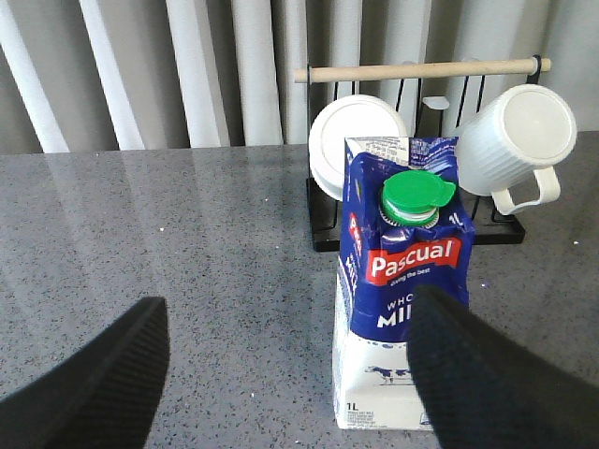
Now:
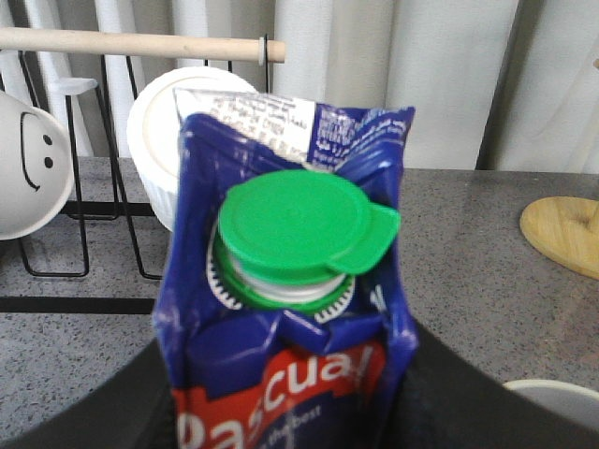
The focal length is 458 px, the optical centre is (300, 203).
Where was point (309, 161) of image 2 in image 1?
moved
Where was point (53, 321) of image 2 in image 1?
hidden
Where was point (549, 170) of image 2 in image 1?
out of view
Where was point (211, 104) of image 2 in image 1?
moved
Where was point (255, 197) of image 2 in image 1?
moved
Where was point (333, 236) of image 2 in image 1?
moved
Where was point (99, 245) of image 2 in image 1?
hidden
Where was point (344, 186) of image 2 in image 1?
moved
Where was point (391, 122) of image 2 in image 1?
moved
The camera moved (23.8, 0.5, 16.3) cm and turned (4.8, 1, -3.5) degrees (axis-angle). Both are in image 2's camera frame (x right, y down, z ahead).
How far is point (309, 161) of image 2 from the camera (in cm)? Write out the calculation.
Match in image 1: it moved, so can't triangulate
Depth by eye ≈ 9.9 cm
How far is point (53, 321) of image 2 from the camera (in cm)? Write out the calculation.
Match in image 1: hidden, so can't triangulate
Depth by eye ≈ 32.4 cm
